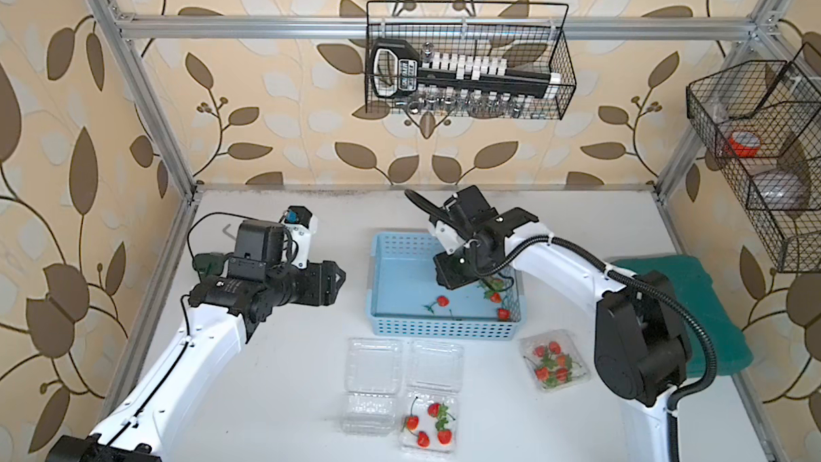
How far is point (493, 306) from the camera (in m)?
1.01
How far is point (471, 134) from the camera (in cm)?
115.2
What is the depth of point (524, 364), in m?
0.93
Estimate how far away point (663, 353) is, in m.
0.56
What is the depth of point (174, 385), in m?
0.48
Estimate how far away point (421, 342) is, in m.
0.97
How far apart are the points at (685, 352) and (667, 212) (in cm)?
77.9
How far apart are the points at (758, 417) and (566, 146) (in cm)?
66.5
